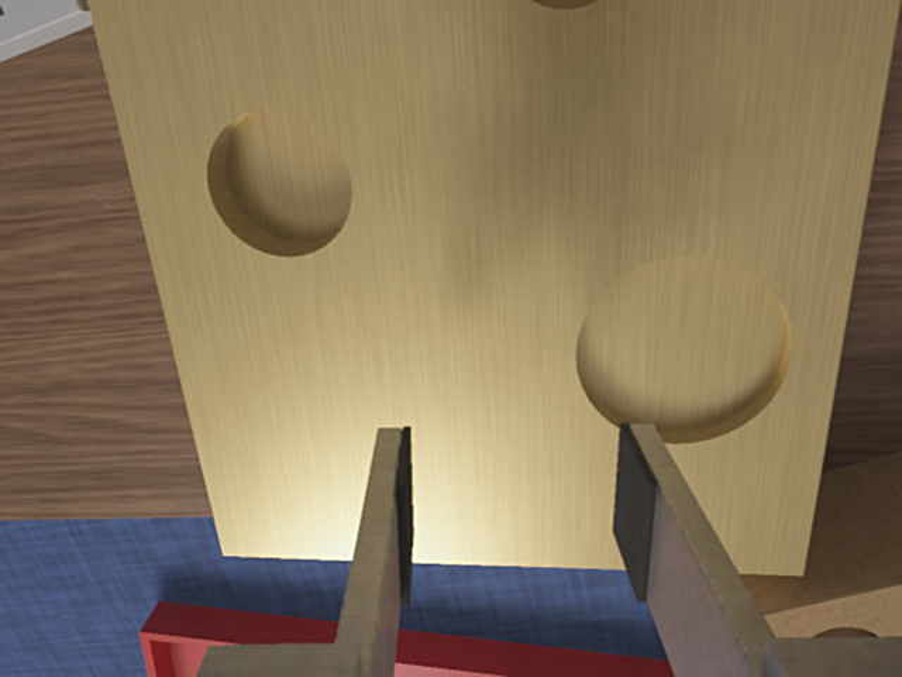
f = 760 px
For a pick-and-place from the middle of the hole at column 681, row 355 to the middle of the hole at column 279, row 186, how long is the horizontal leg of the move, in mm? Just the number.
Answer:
89
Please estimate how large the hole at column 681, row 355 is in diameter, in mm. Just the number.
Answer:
43
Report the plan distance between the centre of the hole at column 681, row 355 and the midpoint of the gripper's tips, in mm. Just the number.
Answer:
33
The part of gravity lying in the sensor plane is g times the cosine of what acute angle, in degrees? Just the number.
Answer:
64
